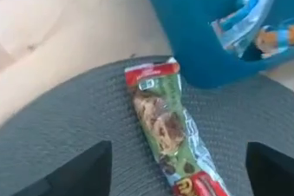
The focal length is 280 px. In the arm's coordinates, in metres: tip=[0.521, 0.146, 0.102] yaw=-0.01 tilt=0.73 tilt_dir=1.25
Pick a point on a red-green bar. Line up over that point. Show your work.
Red-green bar: pixel (183, 161)
Spot straight below the gripper: (131, 185)
Error right in the picture ≈ 0.030 m
Error up in the picture ≈ 0.014 m
Picture right, in the arm's axes = (cos(yaw), sin(yaw)) = (cos(-0.01), sin(-0.01)) = (1.000, -0.010)
Picture up, in the arm's axes = (-sin(yaw), cos(yaw)) = (0.010, 1.000)
Move = error right * picture right + error up * picture up = 0.030 * (1.000, -0.010) + 0.014 * (0.010, 1.000) = (0.030, 0.014) m
Target = tip + move = (0.521, 0.146) + (0.030, 0.014) = (0.551, 0.160) m
Distance to move = sqrt(0.030^2 + 0.014^2) = 0.033 m
Lined up before moving (within 0.02 m)? 0.033 >= 0.02, so no
